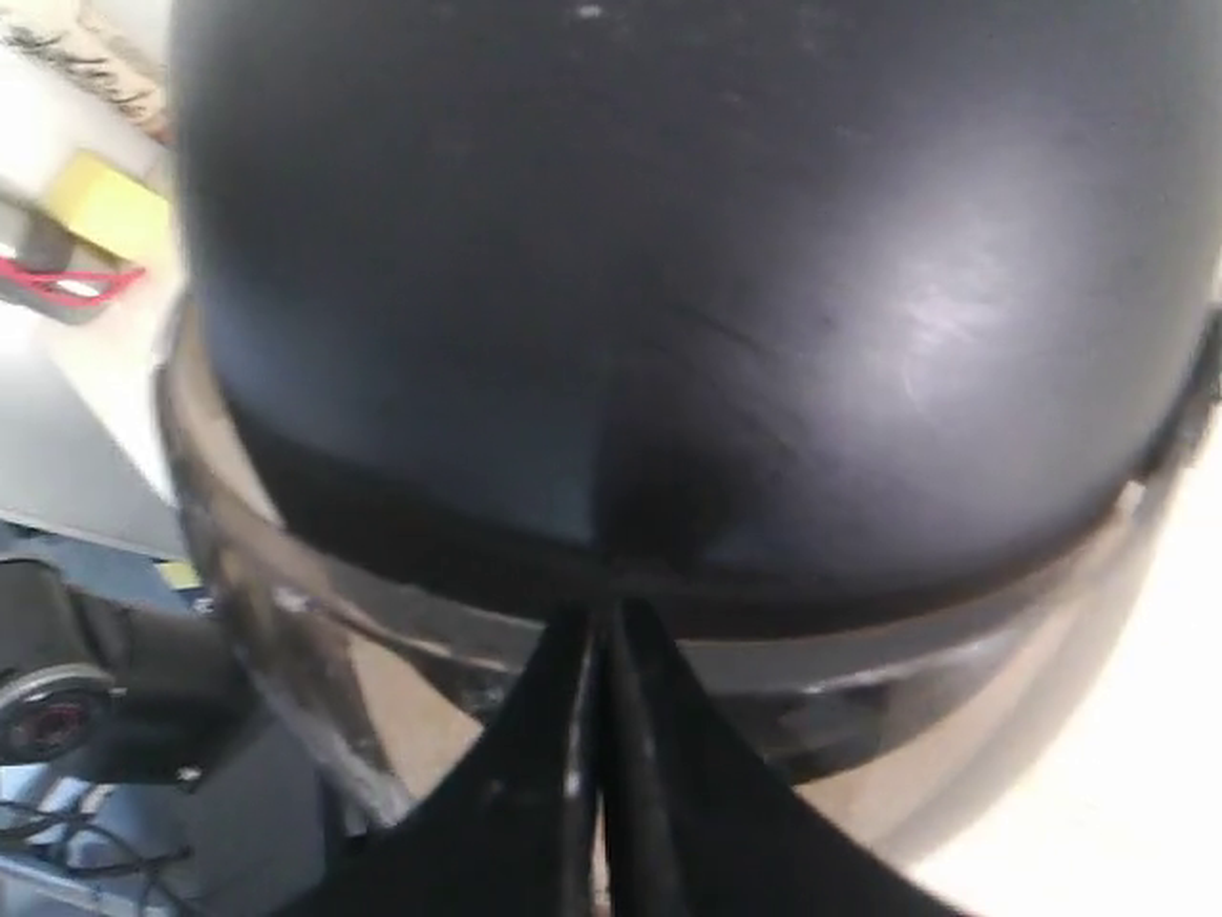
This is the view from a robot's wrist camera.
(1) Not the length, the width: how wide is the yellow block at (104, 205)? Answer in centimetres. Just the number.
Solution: 5.4
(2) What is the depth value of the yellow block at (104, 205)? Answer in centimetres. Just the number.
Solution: 69.2
